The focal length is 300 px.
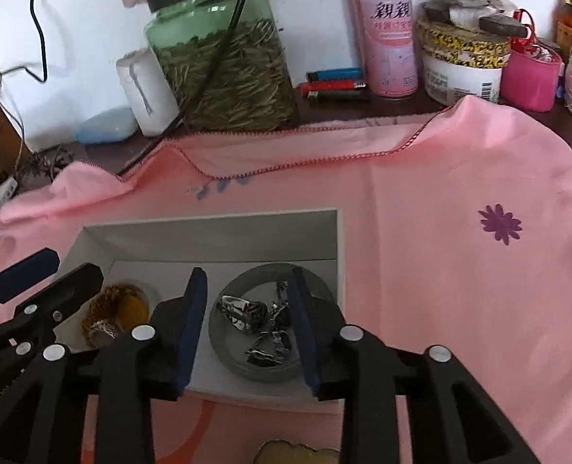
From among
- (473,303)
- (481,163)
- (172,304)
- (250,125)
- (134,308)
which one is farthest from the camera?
(250,125)

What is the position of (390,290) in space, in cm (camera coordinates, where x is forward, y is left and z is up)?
(16.2, -6.1, -3.4)

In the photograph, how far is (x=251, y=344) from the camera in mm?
153

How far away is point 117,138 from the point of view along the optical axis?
37.7 cm

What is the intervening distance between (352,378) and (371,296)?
99 millimetres

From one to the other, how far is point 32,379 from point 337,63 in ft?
1.310

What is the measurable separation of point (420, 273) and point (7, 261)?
1.425 ft

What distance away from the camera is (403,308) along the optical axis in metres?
0.154

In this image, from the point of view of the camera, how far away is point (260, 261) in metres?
0.191

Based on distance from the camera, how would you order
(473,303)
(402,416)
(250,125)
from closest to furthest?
(402,416) → (473,303) → (250,125)

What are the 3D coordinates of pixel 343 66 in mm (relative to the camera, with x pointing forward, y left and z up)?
(332, -79, 206)

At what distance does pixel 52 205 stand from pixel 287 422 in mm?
329

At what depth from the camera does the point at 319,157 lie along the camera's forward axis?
235mm

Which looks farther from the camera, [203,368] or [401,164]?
[401,164]

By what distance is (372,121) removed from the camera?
0.255 metres

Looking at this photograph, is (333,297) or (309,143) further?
(309,143)

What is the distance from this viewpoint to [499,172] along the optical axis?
19.3cm

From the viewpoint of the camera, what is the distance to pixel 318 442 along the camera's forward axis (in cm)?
11.8

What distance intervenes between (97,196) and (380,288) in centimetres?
27.4

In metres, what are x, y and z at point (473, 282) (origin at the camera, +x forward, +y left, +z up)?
(0.151, -0.112, -0.032)

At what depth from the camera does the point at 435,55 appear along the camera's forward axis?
23.2cm

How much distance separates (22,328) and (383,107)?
0.342 metres
